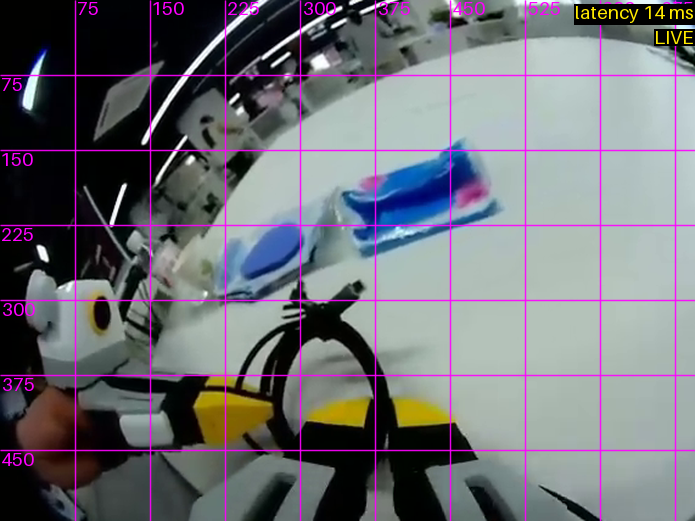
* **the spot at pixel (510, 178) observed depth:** 18.5 cm
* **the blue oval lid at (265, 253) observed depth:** 31.9 cm
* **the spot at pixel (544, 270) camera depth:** 12.5 cm
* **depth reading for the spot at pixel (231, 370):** 24.1 cm
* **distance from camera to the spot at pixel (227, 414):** 11.0 cm
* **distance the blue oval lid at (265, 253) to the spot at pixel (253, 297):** 5.9 cm
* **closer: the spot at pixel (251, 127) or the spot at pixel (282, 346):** the spot at pixel (282, 346)
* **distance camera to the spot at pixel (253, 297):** 29.1 cm
